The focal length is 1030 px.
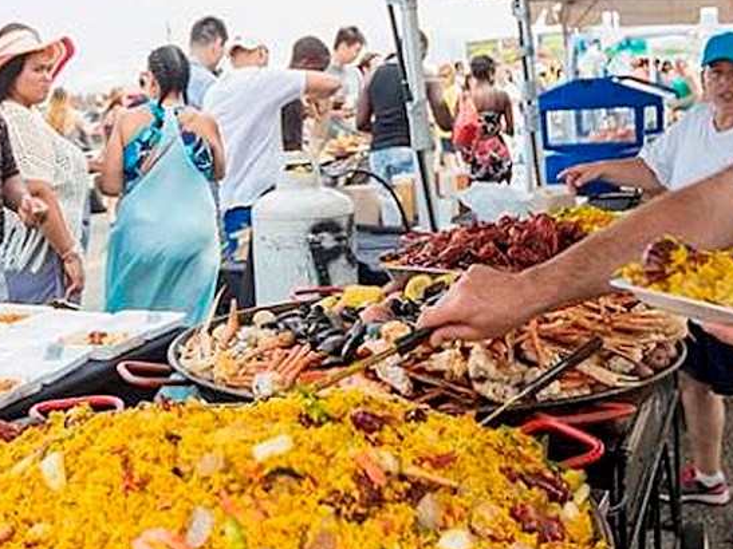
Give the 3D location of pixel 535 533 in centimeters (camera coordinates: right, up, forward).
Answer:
(22, -34, 140)

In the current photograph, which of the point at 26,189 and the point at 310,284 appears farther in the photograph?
the point at 26,189

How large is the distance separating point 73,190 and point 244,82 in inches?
45.2

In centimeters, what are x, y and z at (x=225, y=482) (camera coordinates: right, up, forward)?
(-17, -26, 127)

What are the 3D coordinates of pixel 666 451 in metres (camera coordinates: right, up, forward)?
(0.92, -0.55, 3.26)

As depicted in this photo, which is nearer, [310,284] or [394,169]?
[310,284]

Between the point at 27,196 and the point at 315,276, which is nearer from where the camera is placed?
the point at 315,276

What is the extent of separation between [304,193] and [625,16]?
748 centimetres

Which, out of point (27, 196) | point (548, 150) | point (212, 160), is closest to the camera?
point (27, 196)

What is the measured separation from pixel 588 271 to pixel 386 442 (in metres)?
0.77

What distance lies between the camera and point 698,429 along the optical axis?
4.30 metres

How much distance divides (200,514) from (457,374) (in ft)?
3.06

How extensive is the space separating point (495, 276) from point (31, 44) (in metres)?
2.99

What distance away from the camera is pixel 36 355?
2.58 meters

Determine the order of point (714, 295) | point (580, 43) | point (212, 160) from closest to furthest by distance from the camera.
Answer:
point (714, 295), point (212, 160), point (580, 43)

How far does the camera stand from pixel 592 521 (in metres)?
1.44

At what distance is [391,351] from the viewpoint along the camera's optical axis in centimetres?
189

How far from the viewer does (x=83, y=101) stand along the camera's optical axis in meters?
28.4

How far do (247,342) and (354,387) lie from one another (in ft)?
1.29

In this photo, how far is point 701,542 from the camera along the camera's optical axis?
11.2ft

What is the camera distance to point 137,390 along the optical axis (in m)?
2.55

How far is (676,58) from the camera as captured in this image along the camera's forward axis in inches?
780

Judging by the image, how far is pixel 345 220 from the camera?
341cm
